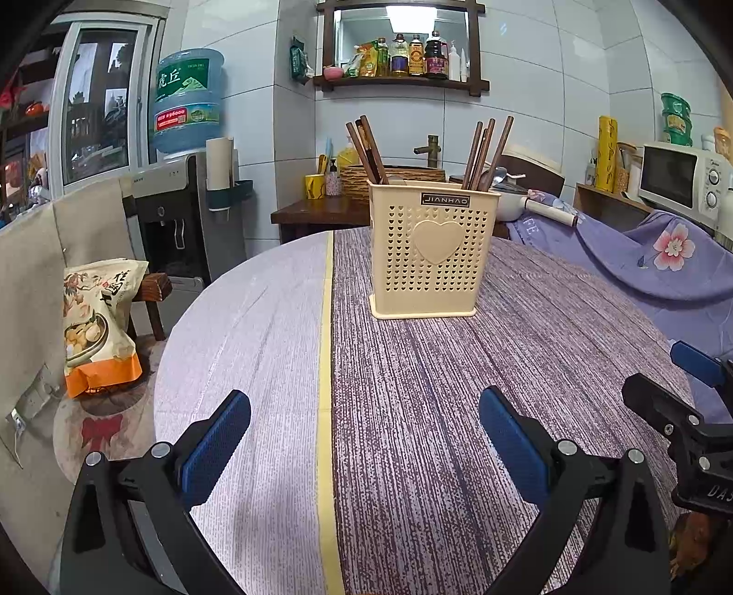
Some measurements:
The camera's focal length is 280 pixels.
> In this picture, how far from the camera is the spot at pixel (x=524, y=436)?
about 70 mm
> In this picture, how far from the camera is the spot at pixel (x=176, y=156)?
about 683 mm
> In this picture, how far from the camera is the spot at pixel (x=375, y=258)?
about 302 mm
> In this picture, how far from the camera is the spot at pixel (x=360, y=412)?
about 212 mm
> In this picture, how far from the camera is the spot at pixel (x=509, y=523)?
about 119 mm
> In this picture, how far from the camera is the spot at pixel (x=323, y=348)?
about 283 mm
